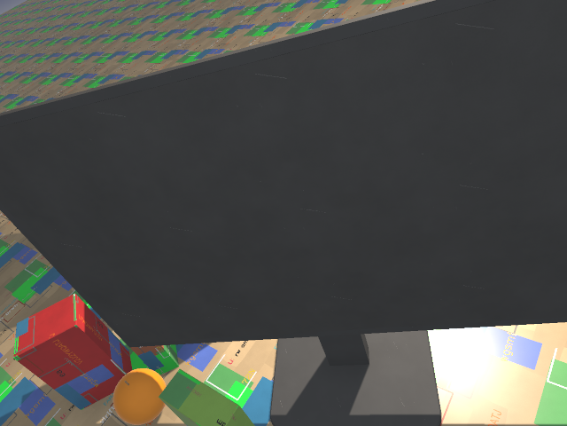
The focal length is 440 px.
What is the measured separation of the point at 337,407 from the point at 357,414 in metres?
0.026

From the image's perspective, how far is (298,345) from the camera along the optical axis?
66.8 centimetres

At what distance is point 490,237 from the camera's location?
1.371 ft

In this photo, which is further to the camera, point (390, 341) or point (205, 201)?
point (390, 341)

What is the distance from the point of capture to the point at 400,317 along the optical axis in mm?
517

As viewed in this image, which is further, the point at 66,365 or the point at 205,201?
the point at 66,365

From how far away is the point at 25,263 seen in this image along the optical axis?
1036 millimetres

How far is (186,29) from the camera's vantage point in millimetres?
2027

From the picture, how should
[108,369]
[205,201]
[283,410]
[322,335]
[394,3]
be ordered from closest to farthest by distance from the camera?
1. [205,201]
2. [322,335]
3. [283,410]
4. [108,369]
5. [394,3]

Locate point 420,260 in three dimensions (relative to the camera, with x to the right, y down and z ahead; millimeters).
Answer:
(135, 47, 448)

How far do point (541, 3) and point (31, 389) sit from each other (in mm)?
882

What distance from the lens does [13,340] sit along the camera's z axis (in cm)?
85.5

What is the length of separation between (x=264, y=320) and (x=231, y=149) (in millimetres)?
258

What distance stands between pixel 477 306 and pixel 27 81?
2398mm

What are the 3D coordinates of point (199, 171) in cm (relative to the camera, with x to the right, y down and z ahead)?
(-7.5, -3.7, 39.2)

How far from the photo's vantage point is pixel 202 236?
17.77 inches

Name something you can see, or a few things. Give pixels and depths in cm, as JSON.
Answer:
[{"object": "monitor", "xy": [342, 193], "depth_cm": 39.6}, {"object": "box", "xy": [72, 351], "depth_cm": 62.4}]

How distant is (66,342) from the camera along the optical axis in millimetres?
611
